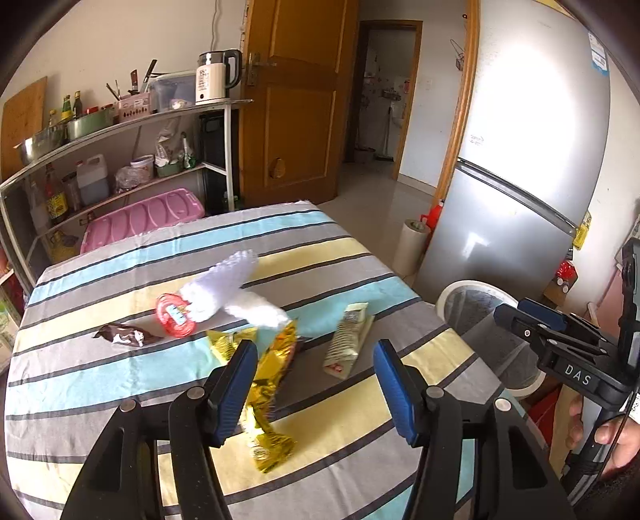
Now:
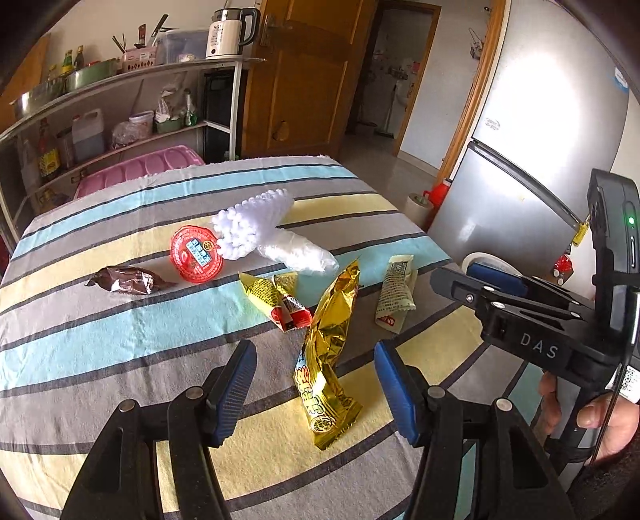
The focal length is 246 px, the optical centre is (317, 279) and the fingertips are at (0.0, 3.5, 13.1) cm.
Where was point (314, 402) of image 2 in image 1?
[249, 436]
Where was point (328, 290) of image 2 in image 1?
[267, 348]
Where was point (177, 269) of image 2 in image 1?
[162, 326]
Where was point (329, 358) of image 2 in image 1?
[258, 405]
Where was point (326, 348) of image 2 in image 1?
[256, 397]
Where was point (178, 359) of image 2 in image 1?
[162, 398]
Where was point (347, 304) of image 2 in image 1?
[279, 360]
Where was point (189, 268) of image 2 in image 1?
[171, 326]
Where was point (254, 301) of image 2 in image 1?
[216, 354]
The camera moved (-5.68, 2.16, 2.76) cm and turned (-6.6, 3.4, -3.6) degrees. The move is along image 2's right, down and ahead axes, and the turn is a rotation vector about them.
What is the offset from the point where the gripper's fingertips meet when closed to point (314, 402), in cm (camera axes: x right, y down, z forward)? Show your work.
In image 1: (249, 436)
Lens distortion: too large to triangulate
Estimated depth ≈ 11.4 cm
Right of the camera ≈ -0.1 cm
Down from the camera ≈ 6.2 cm
Offset = (right, down, depth) - fingertips = (-0.1, 6.2, 11.4) - (0.0, 3.5, 13.1) = (-0.1, 2.7, -1.7) cm
If I closed now, would that point be between the fingertips? no
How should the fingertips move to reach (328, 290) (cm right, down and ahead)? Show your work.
In image 1: (267, 348)
Lens distortion: small
Without the rotation = (267, 348) rotated by (6.6, -3.4, 3.6) degrees = (250, 315)
Parallax in x = 250 - 328 = -78 px
Pixels from centre = 250 - 317 = -67 px
Depth = (focal length · move right - pixels from centre · move ahead) / parallax = (246 · (-5.68) - (-67) · 2.76) / (-78) = (-1397.28 - (-184.92)) / (-78) = -1212.36 / (-78) = 15.5 cm
Right of the camera = (x - centre x) · depth / focal length = (328 - 317) · 15.5 / 246 = 0.7 cm
Down from the camera = (y - centre y) · depth / focal length = (290 - 279) · 15.5 / 246 = 0.7 cm
Offset = (right, down, depth) - fingertips = (0.7, 0.7, 15.5) - (0.0, 3.5, 13.1) = (0.7, -2.8, 2.4) cm
If I closed now, would that point be between the fingertips? no
